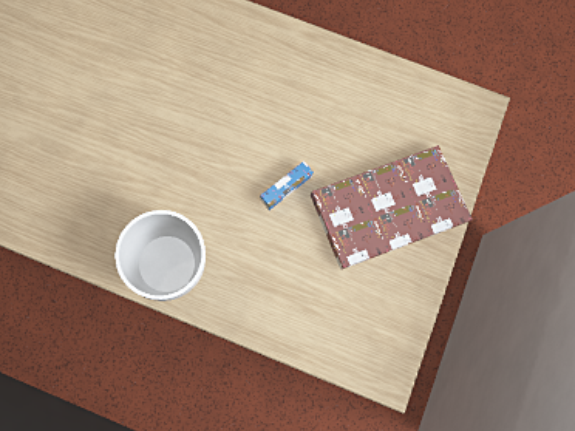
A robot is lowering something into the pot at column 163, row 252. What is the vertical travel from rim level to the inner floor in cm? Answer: 10 centimeters
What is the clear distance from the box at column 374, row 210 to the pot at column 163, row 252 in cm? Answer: 18 centimeters
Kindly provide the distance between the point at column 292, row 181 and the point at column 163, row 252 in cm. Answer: 22 centimeters
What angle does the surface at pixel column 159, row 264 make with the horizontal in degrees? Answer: 0°
